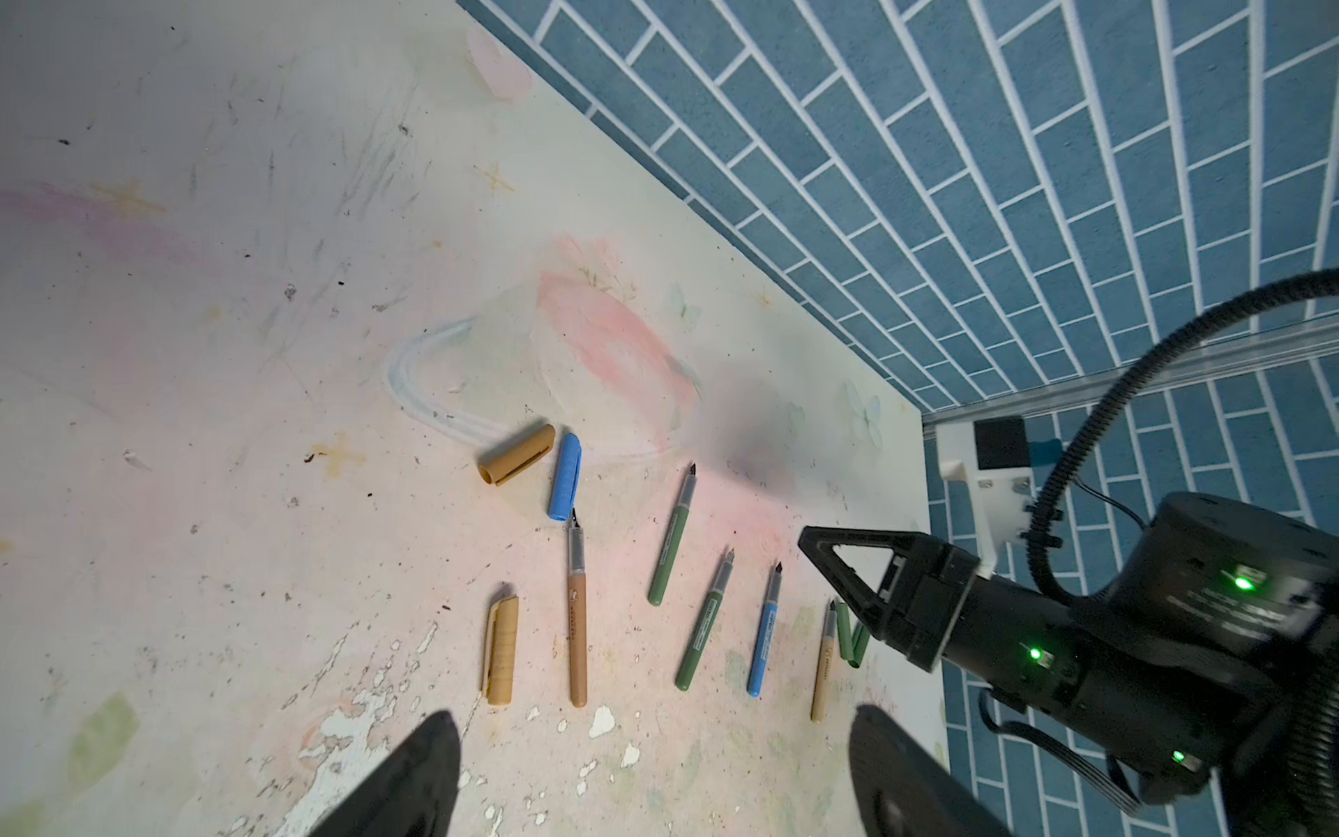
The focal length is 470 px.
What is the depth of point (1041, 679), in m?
0.219
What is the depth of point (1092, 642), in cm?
21.6
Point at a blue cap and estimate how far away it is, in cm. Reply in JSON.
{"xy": [569, 455], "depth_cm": 33.0}
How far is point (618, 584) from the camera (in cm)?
34.7
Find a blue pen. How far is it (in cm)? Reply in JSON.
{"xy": [774, 585], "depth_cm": 46.1}
